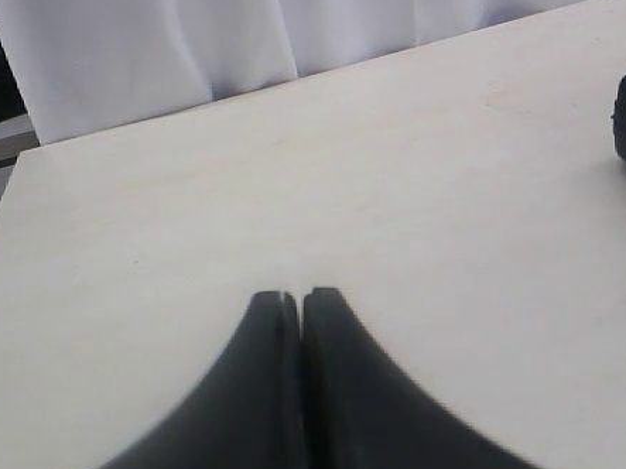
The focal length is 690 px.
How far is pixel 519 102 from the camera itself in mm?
554

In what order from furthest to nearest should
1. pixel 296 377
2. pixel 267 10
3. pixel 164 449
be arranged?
1. pixel 267 10
2. pixel 296 377
3. pixel 164 449

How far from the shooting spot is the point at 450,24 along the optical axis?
68.0 centimetres

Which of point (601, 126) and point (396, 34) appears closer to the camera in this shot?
point (601, 126)

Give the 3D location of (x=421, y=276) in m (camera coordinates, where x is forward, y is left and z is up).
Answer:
(0.419, -0.065, -0.025)

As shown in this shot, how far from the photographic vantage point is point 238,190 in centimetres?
53.9

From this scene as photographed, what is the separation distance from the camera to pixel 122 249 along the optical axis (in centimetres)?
50.8

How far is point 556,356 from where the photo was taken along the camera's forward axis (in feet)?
1.164

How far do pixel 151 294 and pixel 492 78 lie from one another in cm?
34.0

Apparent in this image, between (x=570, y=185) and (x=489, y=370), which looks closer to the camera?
(x=489, y=370)

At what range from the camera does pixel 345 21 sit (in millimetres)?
662

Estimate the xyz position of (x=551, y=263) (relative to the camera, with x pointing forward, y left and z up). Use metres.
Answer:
(0.406, -0.137, -0.016)

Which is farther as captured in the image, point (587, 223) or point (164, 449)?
point (587, 223)

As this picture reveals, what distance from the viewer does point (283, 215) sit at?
1.637 feet

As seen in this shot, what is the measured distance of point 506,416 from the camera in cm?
33.4

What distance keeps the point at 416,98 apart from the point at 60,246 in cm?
31.6

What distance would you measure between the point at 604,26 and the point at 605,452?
445 mm

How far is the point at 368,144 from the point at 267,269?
0.503 ft

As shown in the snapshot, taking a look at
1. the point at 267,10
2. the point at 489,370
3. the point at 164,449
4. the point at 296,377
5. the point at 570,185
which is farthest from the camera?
the point at 267,10

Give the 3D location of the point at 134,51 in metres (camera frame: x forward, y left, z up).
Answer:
(0.644, 0.168, 0.173)

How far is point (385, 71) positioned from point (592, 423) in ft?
1.342

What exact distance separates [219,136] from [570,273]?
1.100 ft

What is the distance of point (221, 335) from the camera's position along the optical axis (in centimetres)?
41.5
